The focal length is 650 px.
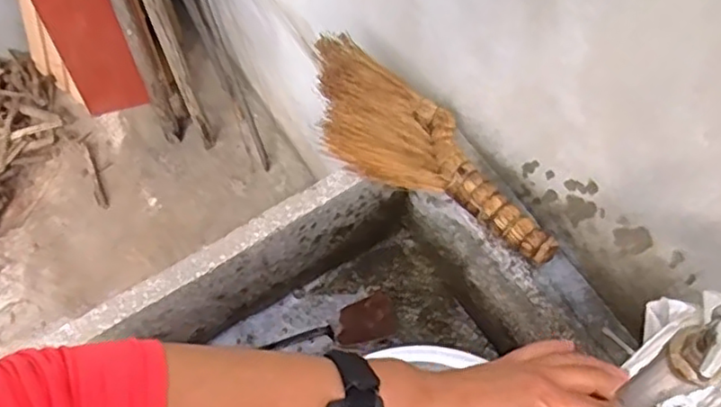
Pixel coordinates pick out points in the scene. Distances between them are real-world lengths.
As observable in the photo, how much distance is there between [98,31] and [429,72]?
978mm

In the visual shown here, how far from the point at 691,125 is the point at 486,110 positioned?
0.838 feet

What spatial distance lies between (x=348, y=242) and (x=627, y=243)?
38.9 cm

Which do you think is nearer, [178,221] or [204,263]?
[204,263]

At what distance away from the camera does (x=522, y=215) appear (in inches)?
26.32

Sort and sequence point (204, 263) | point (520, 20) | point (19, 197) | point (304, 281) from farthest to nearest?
point (19, 197)
point (304, 281)
point (204, 263)
point (520, 20)

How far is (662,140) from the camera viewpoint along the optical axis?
19.08 inches

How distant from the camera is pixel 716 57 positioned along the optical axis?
1.357ft

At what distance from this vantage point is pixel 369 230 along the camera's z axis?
0.882m

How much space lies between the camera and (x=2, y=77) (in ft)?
5.459

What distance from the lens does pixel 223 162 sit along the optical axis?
1647 mm

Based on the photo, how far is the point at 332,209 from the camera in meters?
0.750

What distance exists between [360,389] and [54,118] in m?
1.505

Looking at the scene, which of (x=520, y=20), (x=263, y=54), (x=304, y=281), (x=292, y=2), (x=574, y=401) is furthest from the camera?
(x=263, y=54)

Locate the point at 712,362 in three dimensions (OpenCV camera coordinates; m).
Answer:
(0.165, 0.074, 0.306)

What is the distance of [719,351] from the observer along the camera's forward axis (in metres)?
0.307

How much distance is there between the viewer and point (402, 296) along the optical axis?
88.5 cm

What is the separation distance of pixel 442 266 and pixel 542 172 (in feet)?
0.931

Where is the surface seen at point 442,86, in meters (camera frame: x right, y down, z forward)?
(0.095, -0.134, 0.755)

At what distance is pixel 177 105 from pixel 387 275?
987 mm

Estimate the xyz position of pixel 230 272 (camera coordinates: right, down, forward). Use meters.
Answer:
(-0.143, 0.076, 0.722)

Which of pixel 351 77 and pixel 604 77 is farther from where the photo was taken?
pixel 351 77
